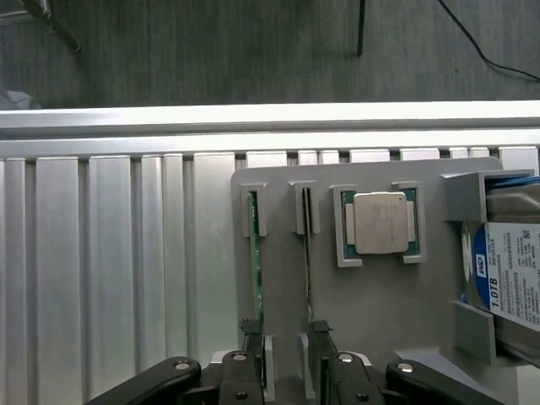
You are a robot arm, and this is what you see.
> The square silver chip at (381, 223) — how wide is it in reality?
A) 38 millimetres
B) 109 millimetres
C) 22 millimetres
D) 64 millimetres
A
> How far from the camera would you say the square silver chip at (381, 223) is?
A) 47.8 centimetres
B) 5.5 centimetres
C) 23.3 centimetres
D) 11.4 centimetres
C
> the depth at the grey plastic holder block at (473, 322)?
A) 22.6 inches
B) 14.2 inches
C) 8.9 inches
C
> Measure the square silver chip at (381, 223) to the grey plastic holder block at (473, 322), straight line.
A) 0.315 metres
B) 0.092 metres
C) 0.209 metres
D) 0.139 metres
B
